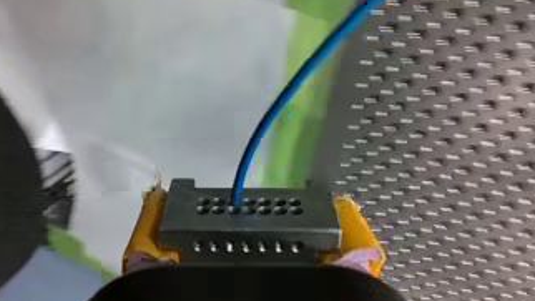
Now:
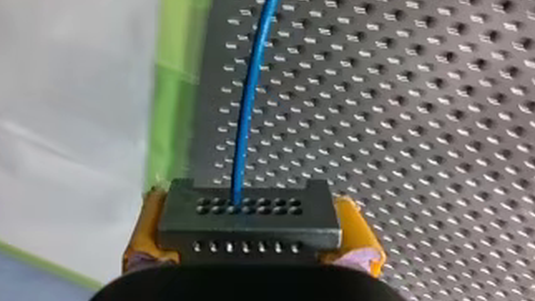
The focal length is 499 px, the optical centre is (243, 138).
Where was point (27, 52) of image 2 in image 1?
[147, 85]
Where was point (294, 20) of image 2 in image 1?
[432, 63]
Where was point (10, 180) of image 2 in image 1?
[112, 202]
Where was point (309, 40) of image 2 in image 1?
[445, 82]
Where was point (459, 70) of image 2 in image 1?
out of view
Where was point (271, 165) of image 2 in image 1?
[389, 199]
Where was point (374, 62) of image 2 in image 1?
[513, 104]
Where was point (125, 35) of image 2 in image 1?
[251, 72]
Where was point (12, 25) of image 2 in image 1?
[136, 60]
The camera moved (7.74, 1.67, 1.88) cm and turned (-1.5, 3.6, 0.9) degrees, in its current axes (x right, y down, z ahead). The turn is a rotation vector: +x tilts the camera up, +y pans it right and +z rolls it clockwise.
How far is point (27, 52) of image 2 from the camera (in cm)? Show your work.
Same point in image 1: (147, 85)
Lens distortion: small
Without the rotation = (147, 85) rotated by (1.5, -3.6, -0.9) degrees = (113, 73)
Shift in x = 113 - 27 = 86 px
Pixels from centre = 113 - 243 = -130 px
Depth = (focal length * move right - pixels from centre * move ahead) / shift = (499 * 7.74 - (-130) * 1.88) / 86 = (3862.26 - (-244.4)) / 86 = 4106.66 / 86 = 47.8 cm
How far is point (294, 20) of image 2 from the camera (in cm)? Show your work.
Same point in image 1: (432, 63)
Lens distortion: small
Without the rotation = (432, 63) rotated by (1.5, -3.6, -0.9) degrees = (396, 49)
Shift in x = 396 - 294 = 102 px
Pixels from centre = 396 - 243 = 153 px
Depth = (focal length * move right - pixels from centre * move ahead) / shift = (499 * 7.74 - 153 * 1.88) / 102 = (3862.26 - 287.64) / 102 = 3574.62 / 102 = 35.0 cm
